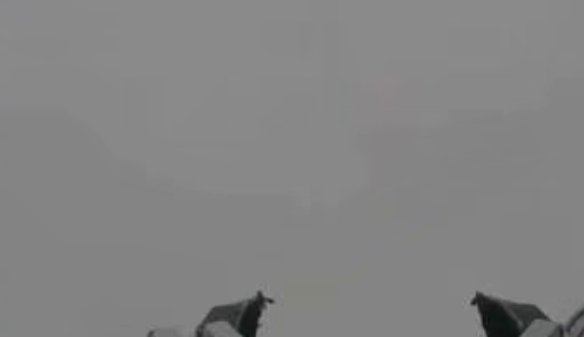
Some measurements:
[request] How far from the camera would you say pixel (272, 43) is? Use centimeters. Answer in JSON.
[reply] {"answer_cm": 71}
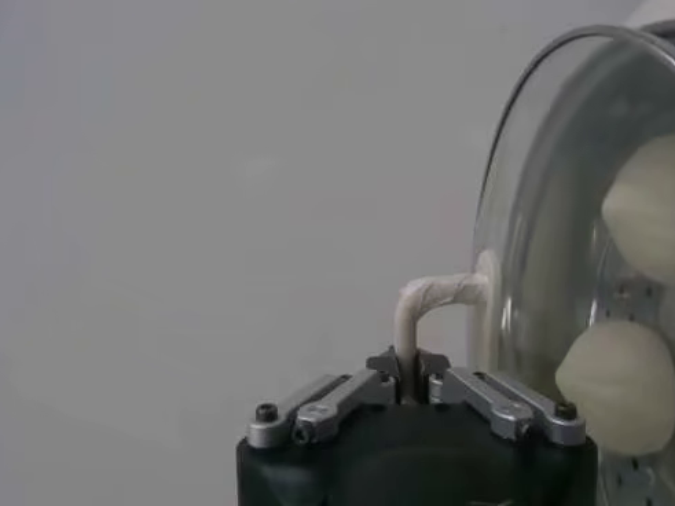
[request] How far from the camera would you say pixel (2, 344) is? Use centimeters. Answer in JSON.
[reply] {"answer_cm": 53}
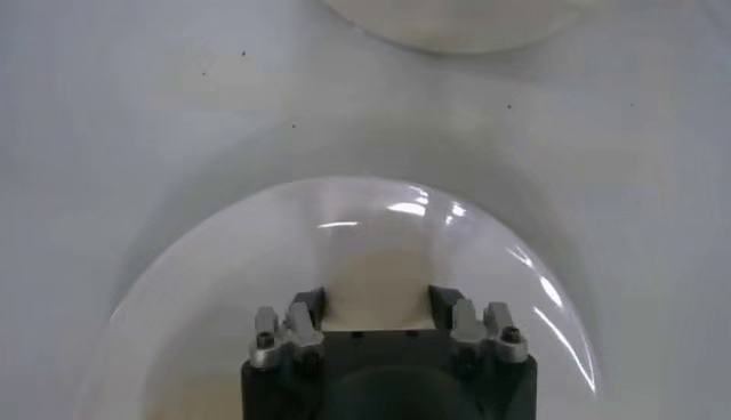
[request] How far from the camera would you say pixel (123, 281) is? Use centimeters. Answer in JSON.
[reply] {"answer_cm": 24}
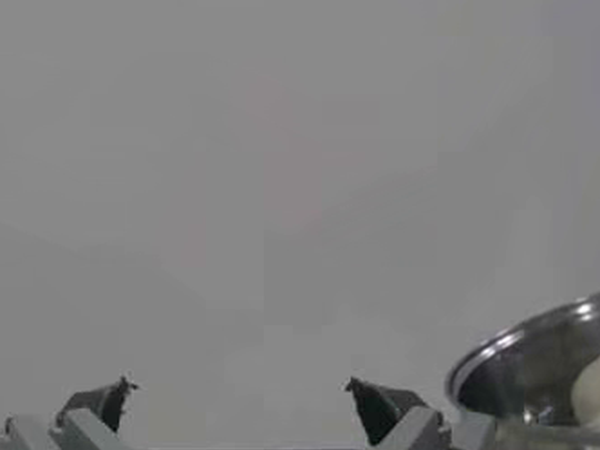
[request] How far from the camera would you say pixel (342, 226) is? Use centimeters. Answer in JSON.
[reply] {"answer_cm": 69}
